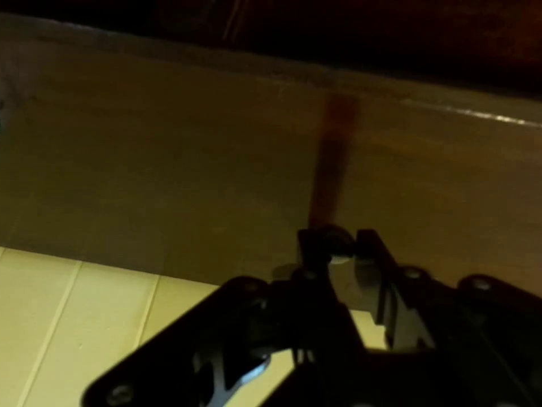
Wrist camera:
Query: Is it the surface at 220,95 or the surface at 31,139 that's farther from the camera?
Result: surface at 31,139
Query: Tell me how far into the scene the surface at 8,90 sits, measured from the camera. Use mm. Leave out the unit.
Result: 211
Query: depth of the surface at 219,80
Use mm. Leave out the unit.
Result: 181
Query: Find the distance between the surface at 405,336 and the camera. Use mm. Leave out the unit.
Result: 115
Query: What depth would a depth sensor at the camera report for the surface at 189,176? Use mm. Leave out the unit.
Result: 256
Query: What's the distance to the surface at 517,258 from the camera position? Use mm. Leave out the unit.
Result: 279
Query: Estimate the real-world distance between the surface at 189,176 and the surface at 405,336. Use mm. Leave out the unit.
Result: 174
